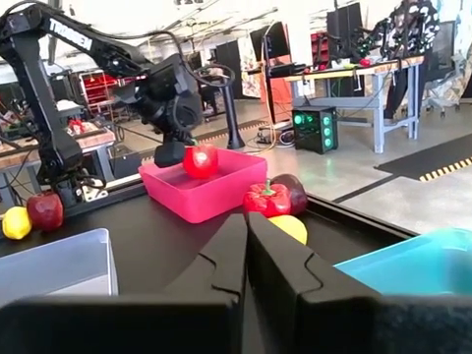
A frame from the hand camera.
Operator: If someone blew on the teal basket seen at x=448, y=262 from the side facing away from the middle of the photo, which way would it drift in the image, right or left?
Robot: Left
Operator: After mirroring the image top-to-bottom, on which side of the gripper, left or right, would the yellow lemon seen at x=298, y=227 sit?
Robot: Right
